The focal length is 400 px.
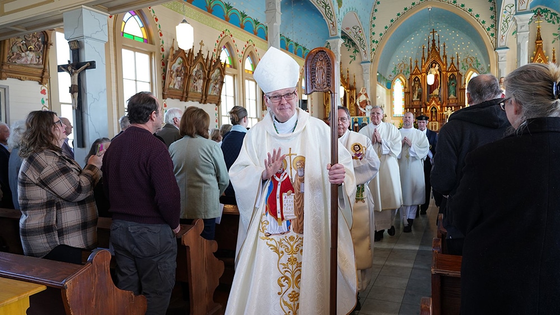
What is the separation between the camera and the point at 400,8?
14578 millimetres

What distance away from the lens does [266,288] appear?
2365 mm

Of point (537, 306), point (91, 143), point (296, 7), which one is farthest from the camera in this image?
point (296, 7)

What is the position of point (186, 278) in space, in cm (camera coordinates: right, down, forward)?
(-73, 95, 315)

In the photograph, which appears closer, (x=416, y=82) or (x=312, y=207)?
(x=312, y=207)

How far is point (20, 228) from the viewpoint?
2523 mm

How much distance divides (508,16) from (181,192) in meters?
13.3

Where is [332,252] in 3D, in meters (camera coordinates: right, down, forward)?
(0.29, 0.51, 2.17)

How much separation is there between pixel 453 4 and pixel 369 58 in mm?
3484

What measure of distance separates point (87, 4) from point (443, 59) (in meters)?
16.2

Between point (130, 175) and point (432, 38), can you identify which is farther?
point (432, 38)

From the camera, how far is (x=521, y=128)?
1.40 m

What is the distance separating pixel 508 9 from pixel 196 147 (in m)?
13.1

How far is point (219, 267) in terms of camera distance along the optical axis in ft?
10.9

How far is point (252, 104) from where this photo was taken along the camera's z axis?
1276 centimetres

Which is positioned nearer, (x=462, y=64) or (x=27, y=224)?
(x=27, y=224)

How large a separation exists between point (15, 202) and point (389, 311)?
3447 millimetres

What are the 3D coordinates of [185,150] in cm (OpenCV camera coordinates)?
(-83, -6, 351)

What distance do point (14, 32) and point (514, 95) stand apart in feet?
23.4

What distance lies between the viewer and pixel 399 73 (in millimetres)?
19234

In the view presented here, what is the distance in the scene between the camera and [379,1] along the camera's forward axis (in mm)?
14617

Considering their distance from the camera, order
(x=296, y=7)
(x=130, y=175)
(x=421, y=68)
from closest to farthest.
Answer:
(x=130, y=175) < (x=296, y=7) < (x=421, y=68)

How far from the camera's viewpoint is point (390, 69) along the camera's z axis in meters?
19.4
